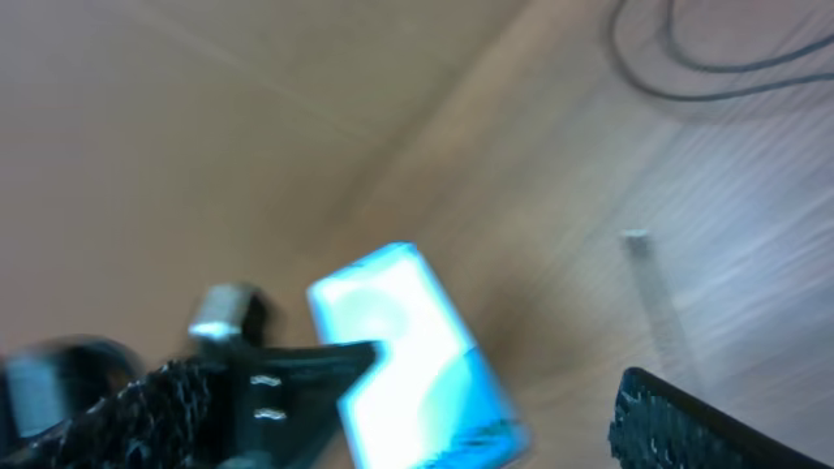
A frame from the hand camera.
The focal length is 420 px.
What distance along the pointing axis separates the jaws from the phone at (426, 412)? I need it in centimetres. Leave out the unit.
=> 8.7
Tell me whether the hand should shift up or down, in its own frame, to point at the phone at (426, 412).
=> down
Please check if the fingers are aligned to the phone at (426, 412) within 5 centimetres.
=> no
